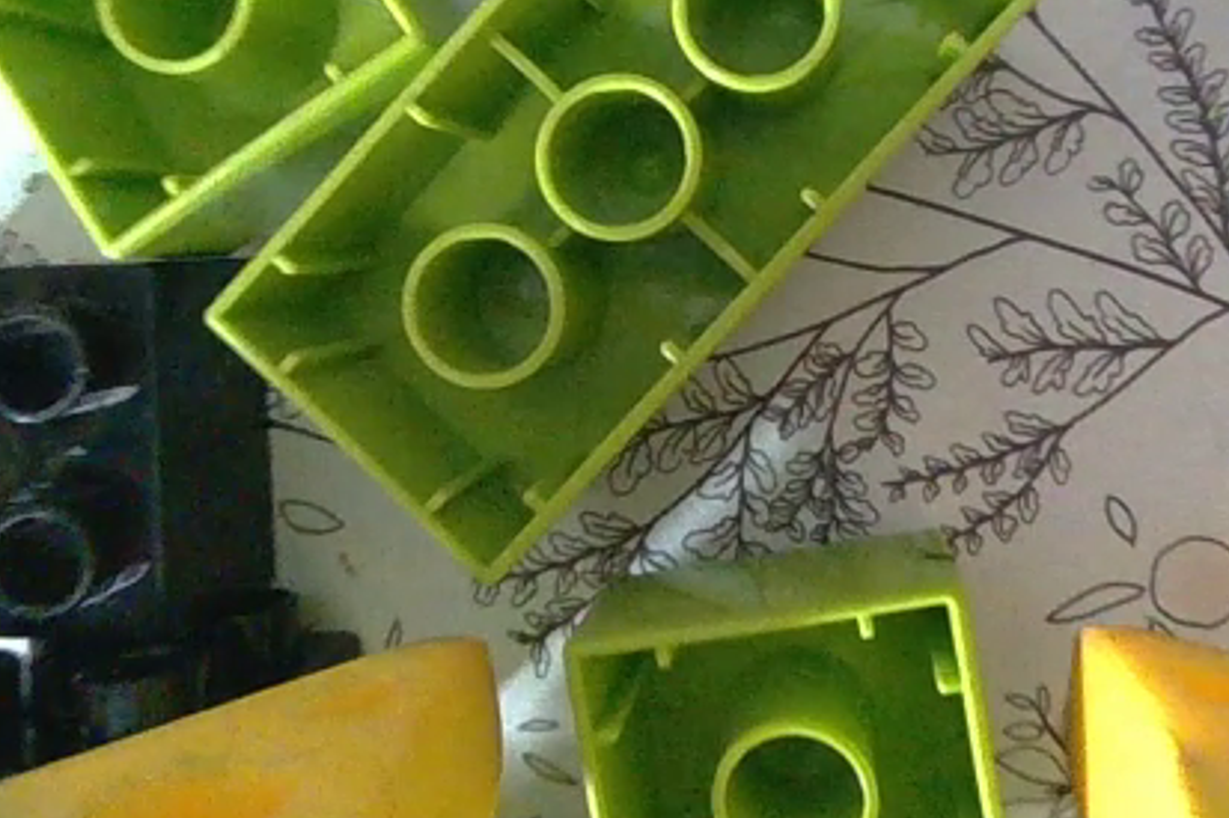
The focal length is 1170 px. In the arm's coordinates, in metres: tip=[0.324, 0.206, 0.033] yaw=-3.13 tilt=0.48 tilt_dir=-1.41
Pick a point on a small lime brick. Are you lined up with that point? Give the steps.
Small lime brick: pixel (778, 816)
Spot straight below the gripper: (785, 690)
Error right in the picture: about -0.001 m
Error up in the picture: about -0.011 m
Picture right, in the arm's axes = (cos(yaw), sin(yaw)) = (cos(-3.13), sin(-3.13)) = (-1.000, -0.012)
Picture up, in the arm's axes = (-sin(yaw), cos(yaw)) = (0.012, -1.000)
Move = error right * picture right + error up * picture up = -0.001 * (-1.000, -0.012) + (-0.011) * (0.012, -1.000) = (0.001, 0.011) m
Target = tip + move = (0.324, 0.206) + (0.001, 0.011) = (0.325, 0.217) m
Length of the move = sqrt(0.001^2 + 0.011^2) = 0.011 m
Lined up (within 0.02 m)? 0.011 < 0.02, so yes
